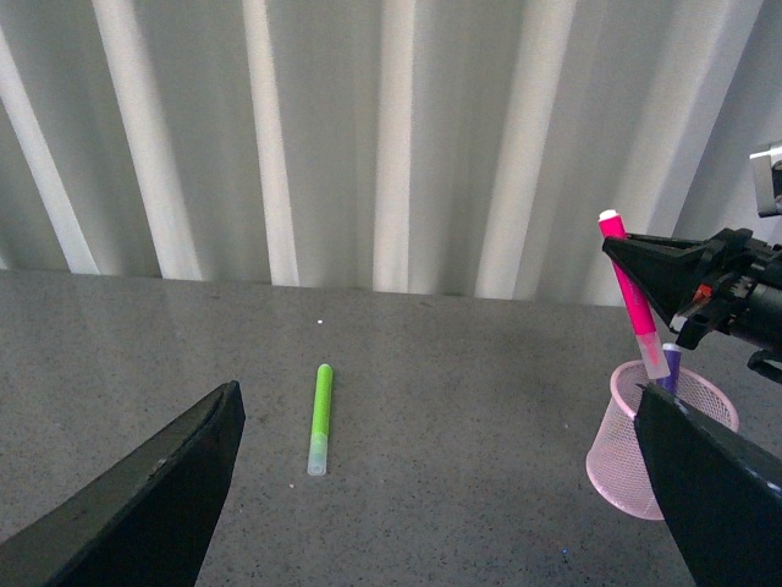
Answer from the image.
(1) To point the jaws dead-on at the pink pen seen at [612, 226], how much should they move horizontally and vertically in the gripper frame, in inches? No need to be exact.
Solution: right 5 in; down 2 in
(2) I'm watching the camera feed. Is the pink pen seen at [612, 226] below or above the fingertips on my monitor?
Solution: above
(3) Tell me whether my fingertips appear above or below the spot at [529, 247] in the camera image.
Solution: below
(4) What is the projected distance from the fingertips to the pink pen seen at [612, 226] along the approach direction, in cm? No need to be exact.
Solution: about 22 cm
